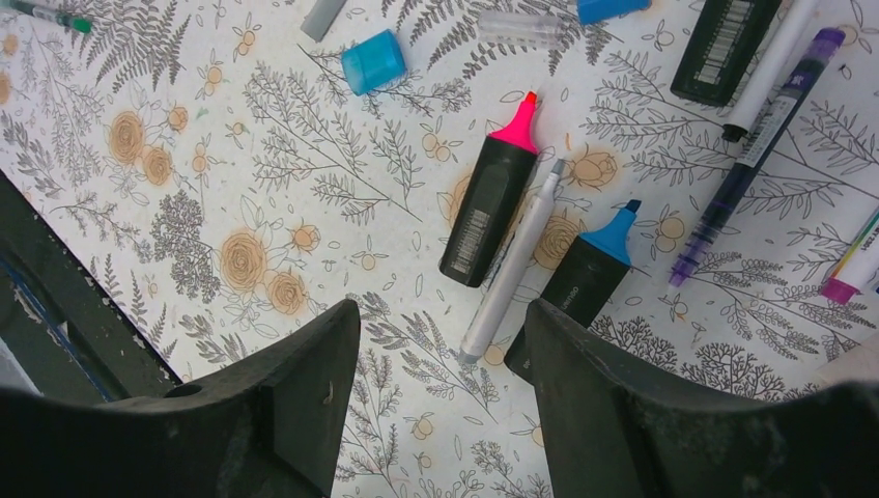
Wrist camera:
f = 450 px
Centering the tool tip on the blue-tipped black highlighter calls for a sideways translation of 6.9 cm to the right.
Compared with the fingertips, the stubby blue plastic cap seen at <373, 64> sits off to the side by 3.7 cm to the left.
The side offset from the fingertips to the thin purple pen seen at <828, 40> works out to 15.2 cm to the right.
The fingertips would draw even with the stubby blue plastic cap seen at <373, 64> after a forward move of 15.3 cm.
